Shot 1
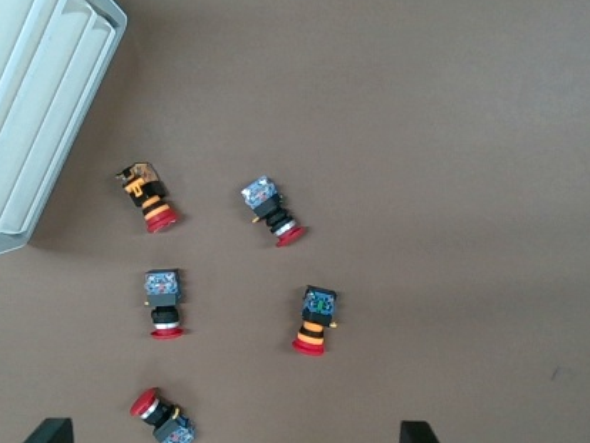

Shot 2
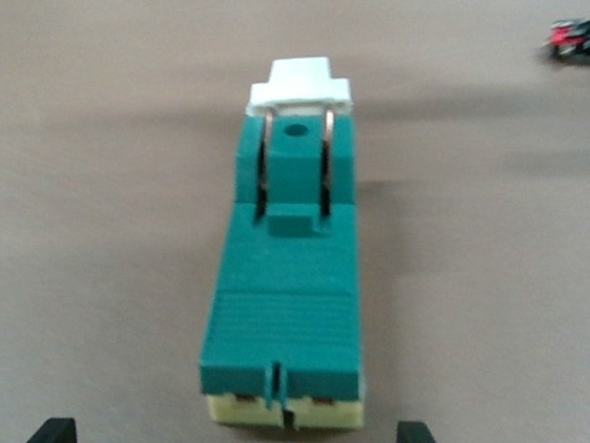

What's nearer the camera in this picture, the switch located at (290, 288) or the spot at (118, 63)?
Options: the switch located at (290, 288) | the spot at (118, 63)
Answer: the switch located at (290, 288)
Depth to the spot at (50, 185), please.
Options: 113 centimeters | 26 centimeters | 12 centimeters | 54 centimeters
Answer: 26 centimeters
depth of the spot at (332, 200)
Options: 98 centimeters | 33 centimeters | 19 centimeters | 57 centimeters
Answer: 19 centimeters
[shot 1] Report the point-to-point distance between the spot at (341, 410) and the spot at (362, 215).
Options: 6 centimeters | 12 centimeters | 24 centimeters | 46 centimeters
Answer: 24 centimeters
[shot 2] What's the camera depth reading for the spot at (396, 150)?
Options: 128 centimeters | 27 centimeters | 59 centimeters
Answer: 27 centimeters
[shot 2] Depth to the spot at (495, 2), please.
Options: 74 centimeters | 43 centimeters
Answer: 43 centimeters
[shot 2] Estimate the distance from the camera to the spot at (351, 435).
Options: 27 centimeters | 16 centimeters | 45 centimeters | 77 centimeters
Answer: 16 centimeters
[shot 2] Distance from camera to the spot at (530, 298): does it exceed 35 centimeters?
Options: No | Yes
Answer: No
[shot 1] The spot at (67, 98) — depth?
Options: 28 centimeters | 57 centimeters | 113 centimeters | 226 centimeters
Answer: 57 centimeters
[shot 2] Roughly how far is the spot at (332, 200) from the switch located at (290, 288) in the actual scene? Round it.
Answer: 4 centimeters
